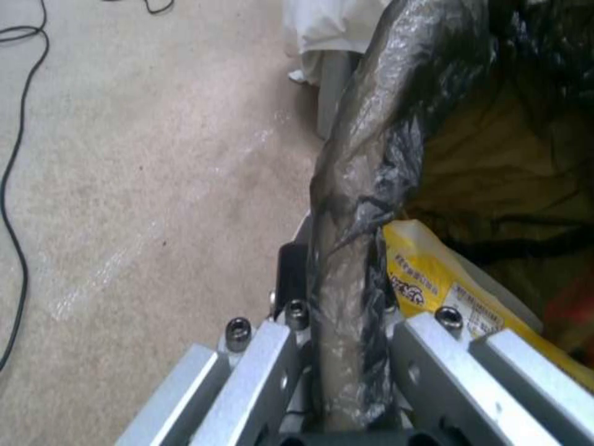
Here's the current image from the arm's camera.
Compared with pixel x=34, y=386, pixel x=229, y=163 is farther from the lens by 26.3 cm.
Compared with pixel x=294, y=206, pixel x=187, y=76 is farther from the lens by 23.7 cm.
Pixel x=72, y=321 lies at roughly 46.1 cm from the camera.
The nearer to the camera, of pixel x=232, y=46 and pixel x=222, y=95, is pixel x=222, y=95.
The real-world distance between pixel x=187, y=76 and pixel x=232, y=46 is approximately 19.3 cm.
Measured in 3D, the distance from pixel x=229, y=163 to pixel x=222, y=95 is 21.5 cm.
